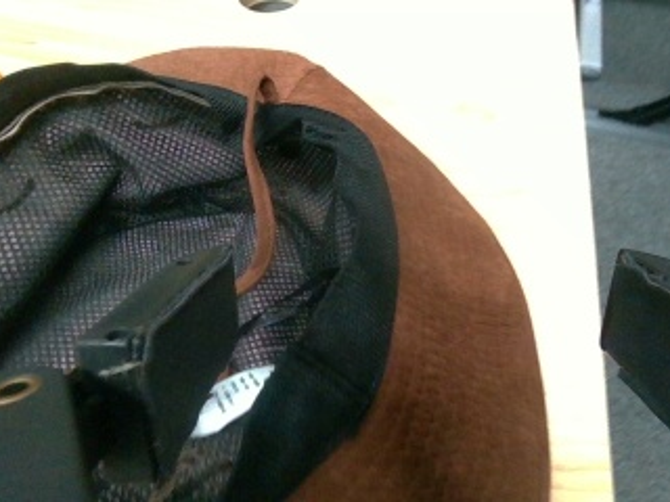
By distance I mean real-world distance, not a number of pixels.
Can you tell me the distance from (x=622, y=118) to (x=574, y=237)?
1148 millimetres

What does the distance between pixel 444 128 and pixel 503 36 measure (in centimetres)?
11.9

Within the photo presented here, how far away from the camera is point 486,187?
10.23 inches

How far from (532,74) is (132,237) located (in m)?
0.284

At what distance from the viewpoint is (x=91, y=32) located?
0.352 m

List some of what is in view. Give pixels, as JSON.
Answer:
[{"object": "white label", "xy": [229, 402]}, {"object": "brim", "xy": [444, 346]}]

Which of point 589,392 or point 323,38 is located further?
point 323,38

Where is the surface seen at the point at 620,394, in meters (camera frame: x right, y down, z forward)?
(0.531, 0.267, 0.796)

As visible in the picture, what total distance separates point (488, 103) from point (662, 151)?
109.0 centimetres

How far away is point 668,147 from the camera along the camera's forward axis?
1097 millimetres

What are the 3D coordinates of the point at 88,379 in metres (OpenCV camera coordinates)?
(-0.033, 0.018, 0.065)

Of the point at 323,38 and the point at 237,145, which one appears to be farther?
the point at 323,38

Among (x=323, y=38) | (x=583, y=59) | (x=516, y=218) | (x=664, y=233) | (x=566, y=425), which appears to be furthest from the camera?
(x=583, y=59)

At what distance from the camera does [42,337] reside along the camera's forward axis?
20.4 centimetres

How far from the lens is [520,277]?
0.227m

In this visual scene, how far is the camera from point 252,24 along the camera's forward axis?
355mm

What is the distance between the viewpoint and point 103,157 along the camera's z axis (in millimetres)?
226

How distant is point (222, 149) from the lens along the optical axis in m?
0.227
